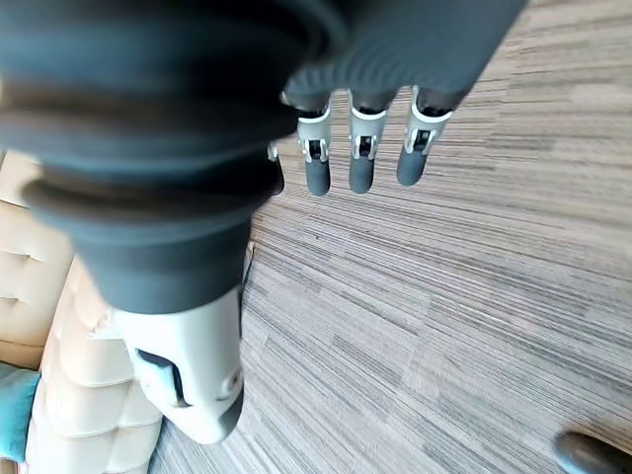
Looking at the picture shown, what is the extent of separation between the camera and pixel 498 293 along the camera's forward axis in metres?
0.547

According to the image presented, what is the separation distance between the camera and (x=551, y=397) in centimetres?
47.5

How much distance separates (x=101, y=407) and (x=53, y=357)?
0.909 feet

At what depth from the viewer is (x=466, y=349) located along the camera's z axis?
567 millimetres

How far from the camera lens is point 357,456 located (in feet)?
2.235

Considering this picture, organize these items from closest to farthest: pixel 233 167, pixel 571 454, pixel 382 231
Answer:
1. pixel 233 167
2. pixel 571 454
3. pixel 382 231

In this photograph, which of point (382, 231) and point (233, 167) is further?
point (382, 231)

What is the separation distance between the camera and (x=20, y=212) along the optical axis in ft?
4.032

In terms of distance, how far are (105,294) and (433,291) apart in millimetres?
642

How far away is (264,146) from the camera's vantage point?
6.3cm

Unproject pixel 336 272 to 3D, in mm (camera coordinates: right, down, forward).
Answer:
(90, 53, 804)

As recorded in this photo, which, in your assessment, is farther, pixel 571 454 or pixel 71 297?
pixel 71 297

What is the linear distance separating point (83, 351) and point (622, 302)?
1.268 meters

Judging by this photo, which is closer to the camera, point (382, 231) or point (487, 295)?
point (487, 295)

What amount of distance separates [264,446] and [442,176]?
0.842m

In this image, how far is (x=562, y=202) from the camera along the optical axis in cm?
50.6

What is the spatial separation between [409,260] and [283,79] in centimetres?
65.9

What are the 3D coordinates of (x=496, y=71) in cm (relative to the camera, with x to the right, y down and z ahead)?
(38.0, -35.2, 60.7)

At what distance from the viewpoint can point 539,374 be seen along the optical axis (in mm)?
490

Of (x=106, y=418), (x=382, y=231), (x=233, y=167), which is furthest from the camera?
(x=106, y=418)

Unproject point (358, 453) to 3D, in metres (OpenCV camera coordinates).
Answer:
(0.125, 0.443, 0.682)

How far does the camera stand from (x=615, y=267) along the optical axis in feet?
1.473

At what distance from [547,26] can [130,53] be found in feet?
2.620
